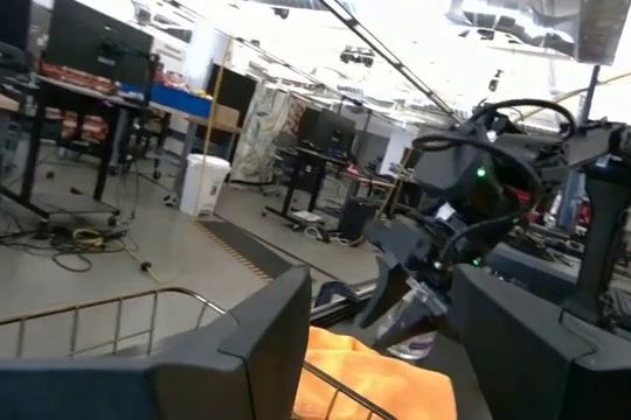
<question>For alignment with the orange towel @ (409, 390), is a rightward move of the end effector required?</question>
<answer>yep</answer>
<question>What's the z-distance of the orange towel @ (409, 390) from the camera? Roughly is fine. Don't use digits.</question>
<answer>forty-three centimetres</answer>
